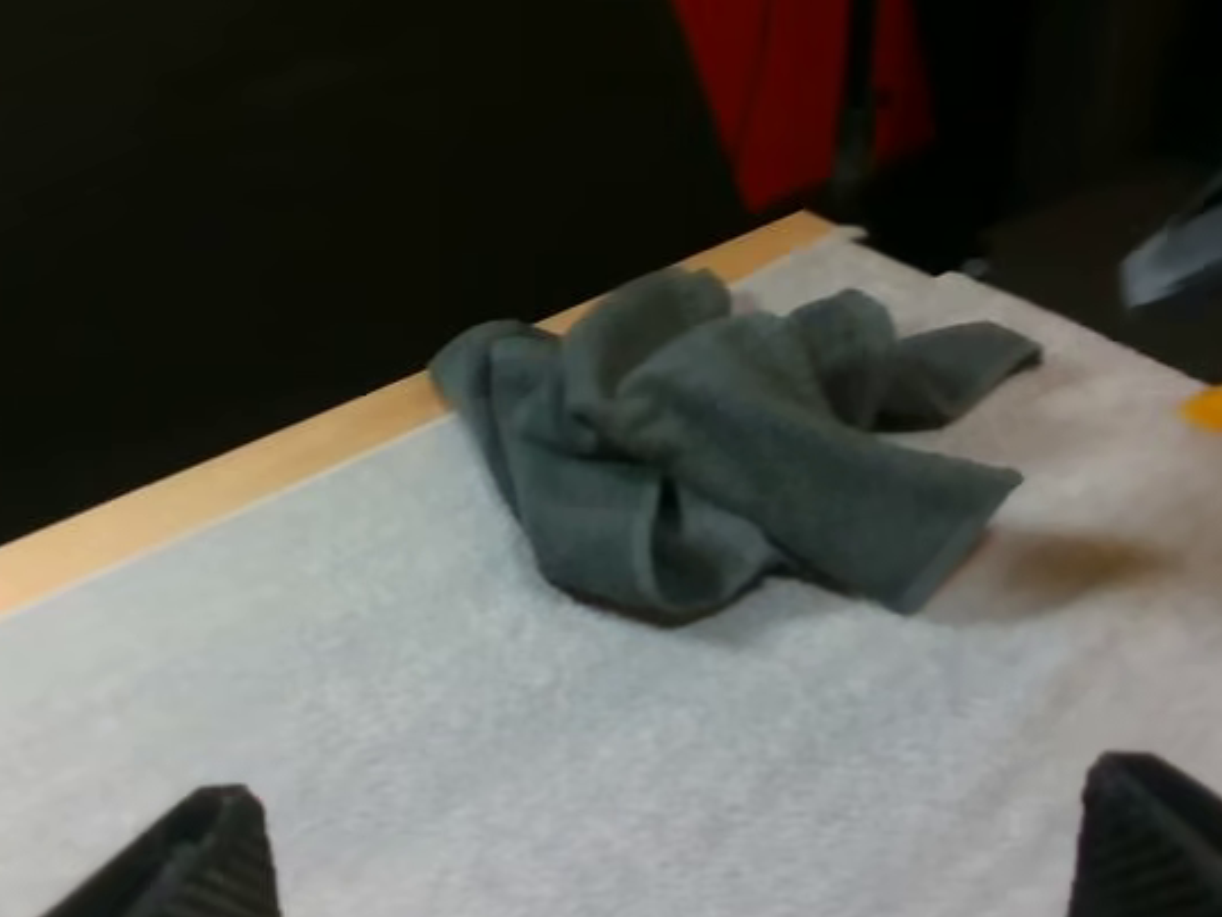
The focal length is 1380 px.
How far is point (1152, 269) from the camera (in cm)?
45.3
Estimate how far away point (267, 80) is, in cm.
110.4
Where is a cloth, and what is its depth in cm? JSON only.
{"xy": [683, 449], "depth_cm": 63.5}
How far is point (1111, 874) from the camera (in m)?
0.09
